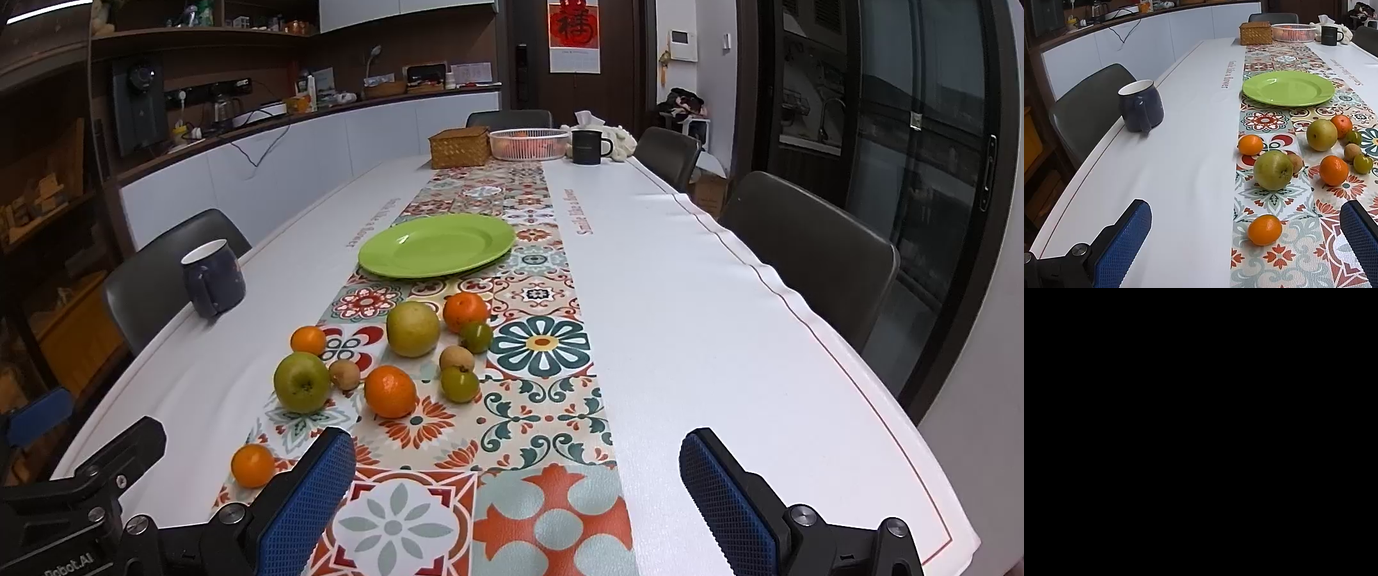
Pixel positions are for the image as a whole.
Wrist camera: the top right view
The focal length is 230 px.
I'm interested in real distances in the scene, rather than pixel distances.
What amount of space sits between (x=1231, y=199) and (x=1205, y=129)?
0.597ft

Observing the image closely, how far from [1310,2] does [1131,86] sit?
8.155ft

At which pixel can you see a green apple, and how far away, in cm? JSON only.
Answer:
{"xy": [1273, 170], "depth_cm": 25.3}

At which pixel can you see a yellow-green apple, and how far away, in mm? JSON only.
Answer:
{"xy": [1322, 135], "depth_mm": 291}

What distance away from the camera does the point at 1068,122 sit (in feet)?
1.496

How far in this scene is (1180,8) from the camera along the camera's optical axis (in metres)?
1.935

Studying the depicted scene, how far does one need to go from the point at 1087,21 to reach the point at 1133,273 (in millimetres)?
1802

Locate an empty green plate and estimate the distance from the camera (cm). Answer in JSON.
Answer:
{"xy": [1288, 87], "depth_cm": 52.2}

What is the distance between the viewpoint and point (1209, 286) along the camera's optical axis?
0.192 m

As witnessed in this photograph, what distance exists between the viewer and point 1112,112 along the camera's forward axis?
584mm

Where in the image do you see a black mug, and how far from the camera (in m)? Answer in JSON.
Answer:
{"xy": [1330, 36], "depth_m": 0.889}

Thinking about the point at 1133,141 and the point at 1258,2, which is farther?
the point at 1258,2

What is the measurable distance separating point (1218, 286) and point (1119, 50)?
55.59 inches

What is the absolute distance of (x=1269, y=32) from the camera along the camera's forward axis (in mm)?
983

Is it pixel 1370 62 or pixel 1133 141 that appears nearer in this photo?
pixel 1133 141

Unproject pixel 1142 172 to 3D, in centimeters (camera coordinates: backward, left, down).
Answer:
(-35.9, 9.5, 4.6)

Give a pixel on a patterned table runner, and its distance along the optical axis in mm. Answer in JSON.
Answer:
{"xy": [1278, 259], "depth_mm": 199}

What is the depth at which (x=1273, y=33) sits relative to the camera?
1.074 metres

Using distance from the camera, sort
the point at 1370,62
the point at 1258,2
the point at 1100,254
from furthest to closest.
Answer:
1. the point at 1258,2
2. the point at 1370,62
3. the point at 1100,254

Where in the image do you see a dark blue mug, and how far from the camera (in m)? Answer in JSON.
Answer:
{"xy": [1140, 105], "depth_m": 0.412}

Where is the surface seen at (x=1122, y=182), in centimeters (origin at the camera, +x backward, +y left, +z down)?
(-34.7, 12.6, 6.0)

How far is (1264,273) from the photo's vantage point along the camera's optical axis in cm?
19.1

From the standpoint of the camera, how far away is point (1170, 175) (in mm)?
341
